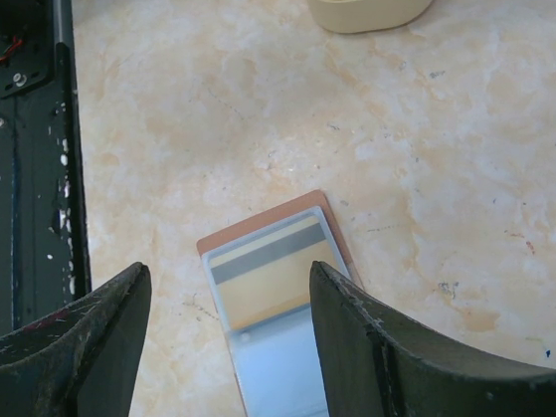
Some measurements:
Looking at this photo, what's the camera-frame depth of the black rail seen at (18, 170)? The black rail seen at (18, 170) sits about 407 mm away.
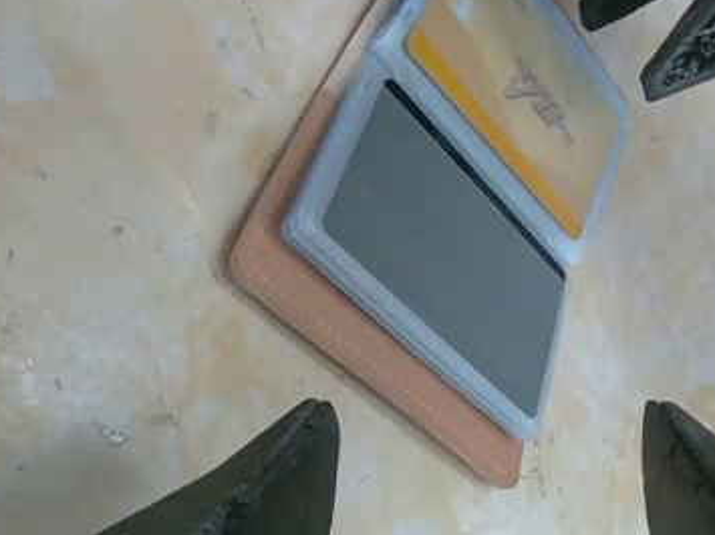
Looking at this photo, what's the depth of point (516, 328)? Point (516, 328) sits about 237 mm away.
